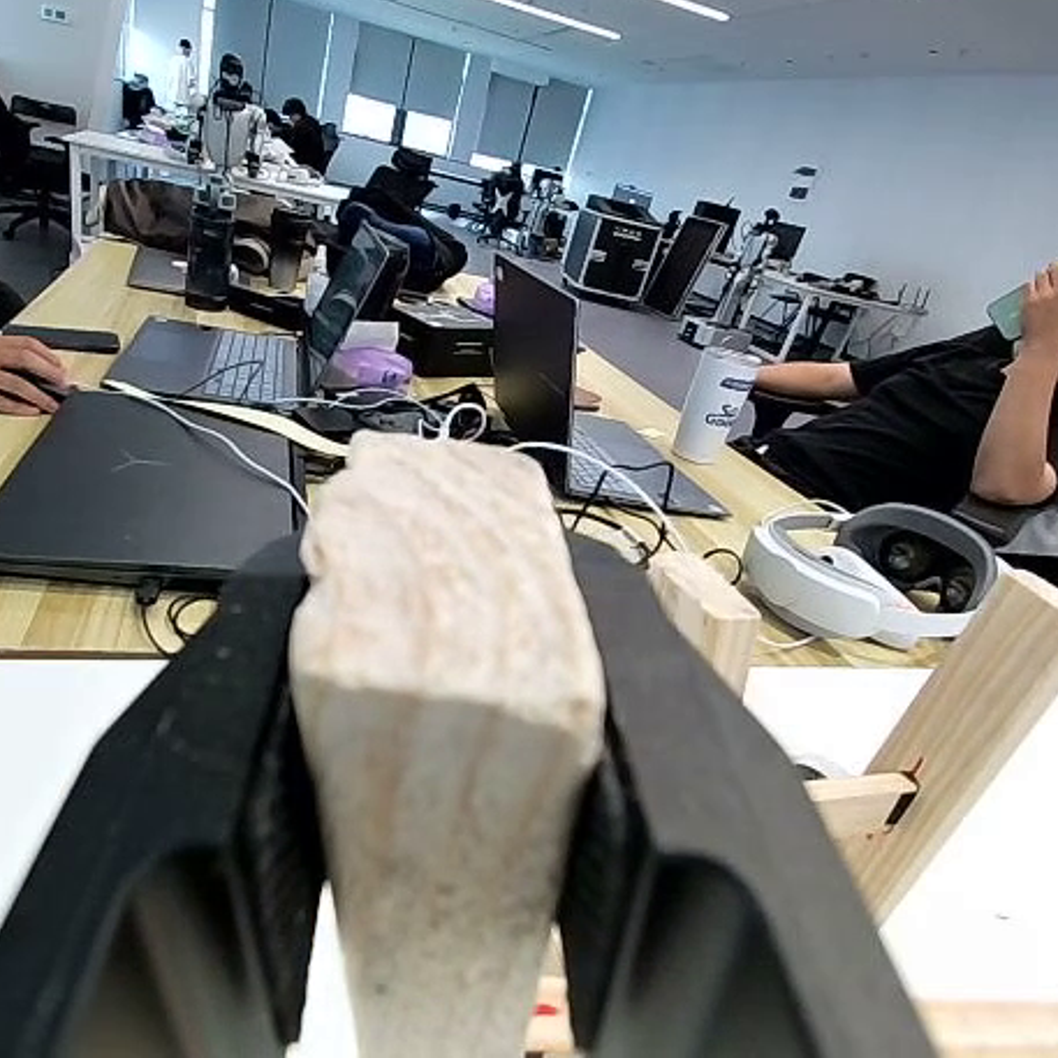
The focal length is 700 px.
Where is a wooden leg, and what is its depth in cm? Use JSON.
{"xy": [452, 688], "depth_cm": 6.0}
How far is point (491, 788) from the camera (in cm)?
6.2
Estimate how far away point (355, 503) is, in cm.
7.6
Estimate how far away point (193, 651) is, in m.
0.066
